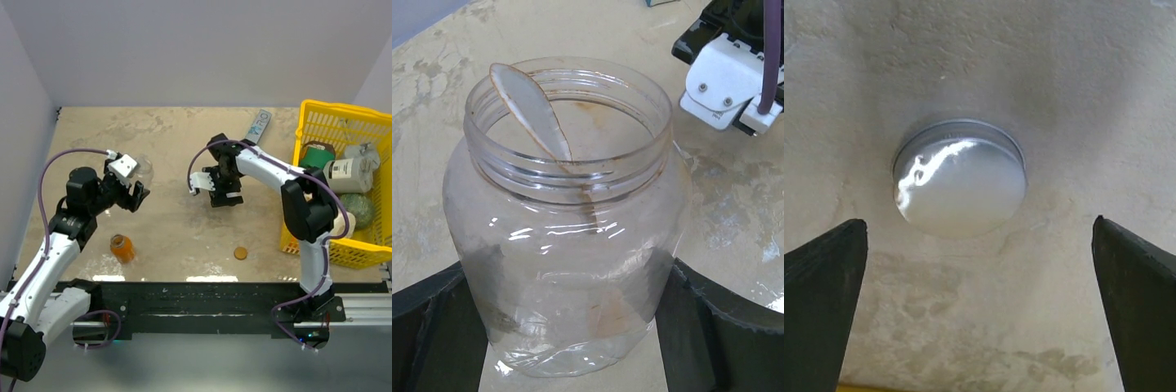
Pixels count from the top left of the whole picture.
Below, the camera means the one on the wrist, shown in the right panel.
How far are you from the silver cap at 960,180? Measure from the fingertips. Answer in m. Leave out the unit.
0.024
